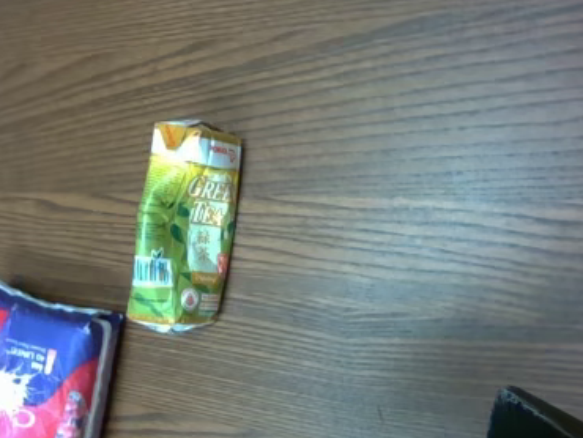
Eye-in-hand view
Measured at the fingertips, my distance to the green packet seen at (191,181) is 0.246m.
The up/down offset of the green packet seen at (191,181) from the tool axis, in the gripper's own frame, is 0.040m down.
